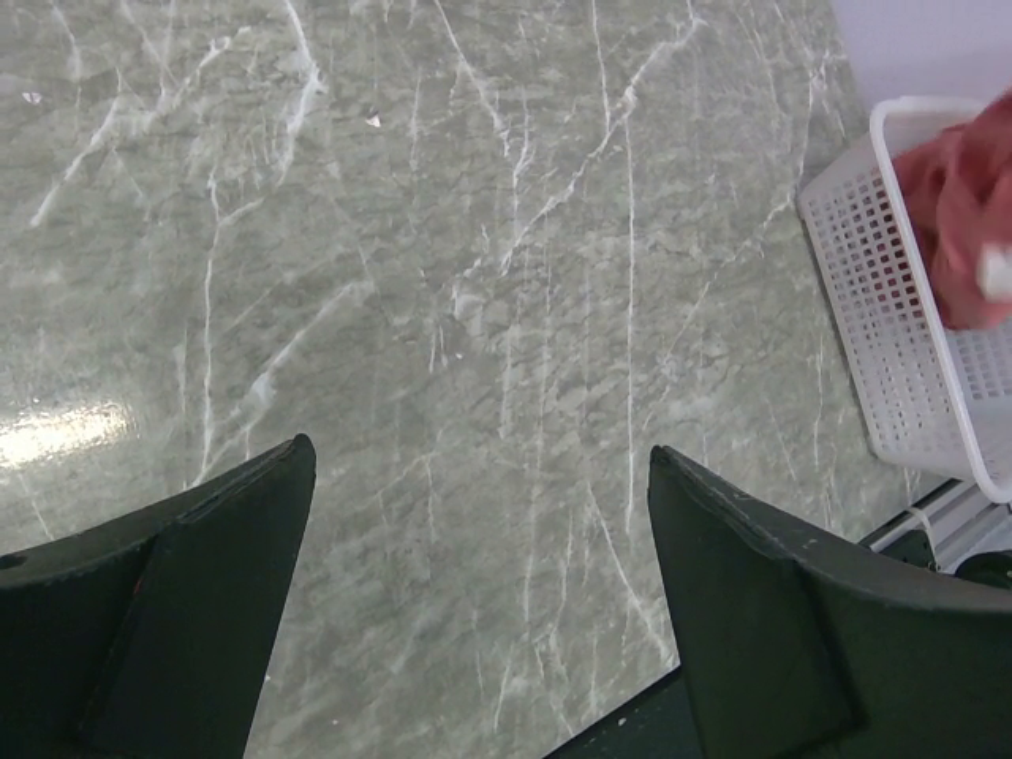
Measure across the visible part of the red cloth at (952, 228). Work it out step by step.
Physical size ≈ 16.9 cm
Opposite edges: (952, 128), (952, 328)
Apparent size = 328 - 128 = 200 px
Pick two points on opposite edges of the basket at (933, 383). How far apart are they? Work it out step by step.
Physical size ≈ 31.8 cm
Opposite edges: (883, 102), (935, 473)
Apparent size = √((935 - 883)² + (473 - 102)²) = 375 px
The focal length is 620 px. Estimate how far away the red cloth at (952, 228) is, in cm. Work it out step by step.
Depth = focal length · physical size / apparent size = 620 · 16.9 / 200 = 52.4 cm
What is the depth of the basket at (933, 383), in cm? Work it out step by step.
Depth = focal length · physical size / apparent size = 620 · 31.8 / 375 = 52.6 cm
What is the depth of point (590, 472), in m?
0.43
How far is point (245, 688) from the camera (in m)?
0.11
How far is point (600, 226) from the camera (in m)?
0.47
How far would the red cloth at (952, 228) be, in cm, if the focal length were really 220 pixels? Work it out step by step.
Depth = focal length · physical size / apparent size = 220 · 16.9 / 200 = 18.6 cm
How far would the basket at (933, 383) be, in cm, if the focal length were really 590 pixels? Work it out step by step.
Depth = focal length · physical size / apparent size = 590 · 31.8 / 375 = 50.0 cm
